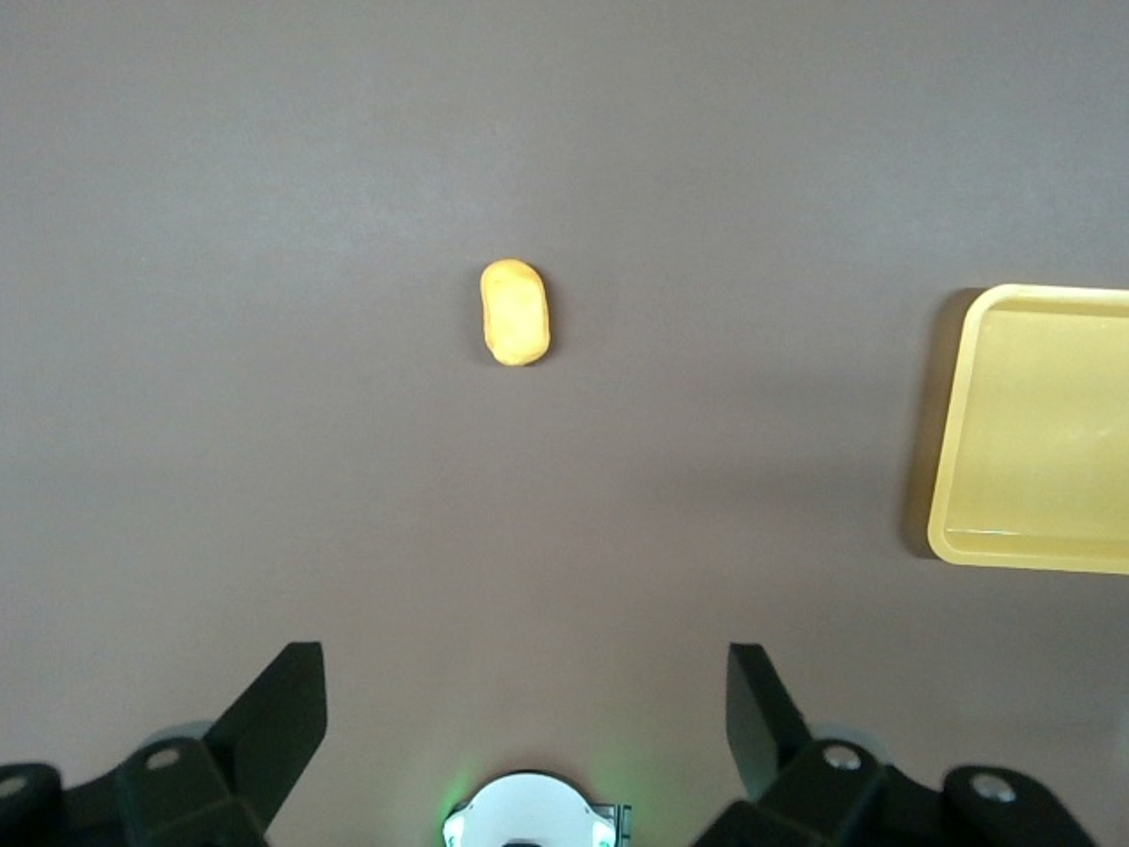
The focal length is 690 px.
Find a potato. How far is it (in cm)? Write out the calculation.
Location: (514, 313)
Edge pixels: (512, 261), (520, 366)
Span in the image = √((520 − 512)² + (366 − 261)²) = 105 px
Physical span ≈ 8.9 cm
Depth = focal length × physical span / span in the image = 690 × 8.9 / 105 = 58.5 cm
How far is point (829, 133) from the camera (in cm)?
58.5
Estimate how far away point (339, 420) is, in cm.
65.6
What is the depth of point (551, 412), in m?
0.645
